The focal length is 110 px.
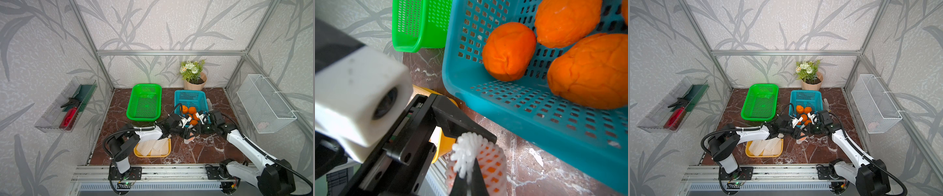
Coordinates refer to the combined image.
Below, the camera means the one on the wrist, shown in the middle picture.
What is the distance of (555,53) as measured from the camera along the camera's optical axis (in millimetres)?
155

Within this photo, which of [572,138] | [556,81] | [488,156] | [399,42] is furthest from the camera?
[399,42]

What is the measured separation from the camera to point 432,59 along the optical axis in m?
0.394

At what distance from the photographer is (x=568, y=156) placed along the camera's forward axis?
7.2 cm

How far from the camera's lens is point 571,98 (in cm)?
11.1

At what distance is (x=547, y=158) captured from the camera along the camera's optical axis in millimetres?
165

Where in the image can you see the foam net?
(491, 162)

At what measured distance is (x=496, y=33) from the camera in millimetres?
143

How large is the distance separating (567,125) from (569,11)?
0.099 m

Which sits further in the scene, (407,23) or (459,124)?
(407,23)

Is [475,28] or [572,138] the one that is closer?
[572,138]

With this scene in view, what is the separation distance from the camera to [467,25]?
0.528 ft

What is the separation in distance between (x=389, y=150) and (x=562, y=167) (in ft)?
0.697

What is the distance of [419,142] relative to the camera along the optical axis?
0.358 feet

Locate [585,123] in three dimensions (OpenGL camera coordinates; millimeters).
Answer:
(96, -19, -89)

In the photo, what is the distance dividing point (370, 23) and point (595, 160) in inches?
32.38

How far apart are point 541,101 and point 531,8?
0.486ft

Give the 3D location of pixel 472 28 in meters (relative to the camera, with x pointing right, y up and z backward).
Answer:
(0.007, 0.098, -0.166)
